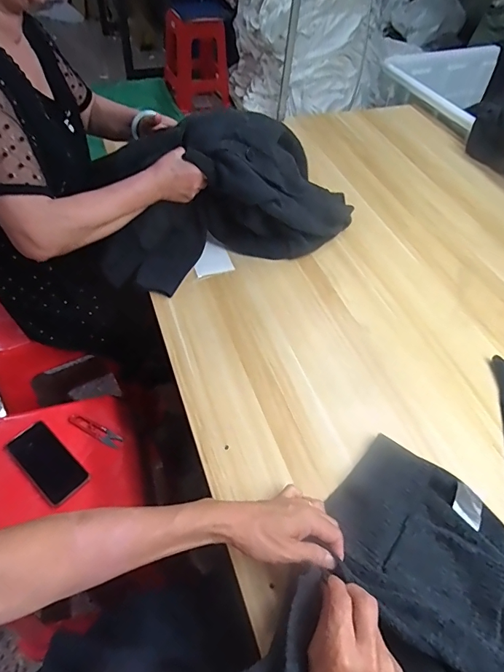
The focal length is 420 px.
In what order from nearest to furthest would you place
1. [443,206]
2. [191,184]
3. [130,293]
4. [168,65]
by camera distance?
[191,184] < [130,293] < [443,206] < [168,65]

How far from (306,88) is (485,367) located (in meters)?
2.00

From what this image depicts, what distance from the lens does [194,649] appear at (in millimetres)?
514

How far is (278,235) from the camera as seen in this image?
812 millimetres

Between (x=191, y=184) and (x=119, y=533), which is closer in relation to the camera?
(x=119, y=533)

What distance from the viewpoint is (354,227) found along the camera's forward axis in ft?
2.99

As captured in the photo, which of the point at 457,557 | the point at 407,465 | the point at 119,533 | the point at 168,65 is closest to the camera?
the point at 119,533

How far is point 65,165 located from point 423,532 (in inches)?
30.60

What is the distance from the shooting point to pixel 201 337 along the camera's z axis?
0.69 m

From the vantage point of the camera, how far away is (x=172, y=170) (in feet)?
2.25

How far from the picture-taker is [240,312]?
73.6 cm

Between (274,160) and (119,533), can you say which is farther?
(274,160)

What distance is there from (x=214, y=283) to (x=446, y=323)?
42.4 centimetres

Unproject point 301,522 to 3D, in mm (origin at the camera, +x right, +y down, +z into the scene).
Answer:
(53, 202, 457)

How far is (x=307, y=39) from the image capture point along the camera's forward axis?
7.003 feet

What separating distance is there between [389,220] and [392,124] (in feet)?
1.42

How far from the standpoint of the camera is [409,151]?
1.13 meters

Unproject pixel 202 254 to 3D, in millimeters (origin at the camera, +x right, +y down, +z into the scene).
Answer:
(-95, -155, 800)

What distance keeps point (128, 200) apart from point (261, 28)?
2210 millimetres

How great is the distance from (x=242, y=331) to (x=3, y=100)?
46.1 cm

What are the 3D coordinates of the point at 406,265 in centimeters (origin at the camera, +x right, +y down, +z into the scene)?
(31.1, -14.1, 84.4)

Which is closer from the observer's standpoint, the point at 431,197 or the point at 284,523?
the point at 284,523

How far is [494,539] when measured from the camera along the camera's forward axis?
20.70 inches
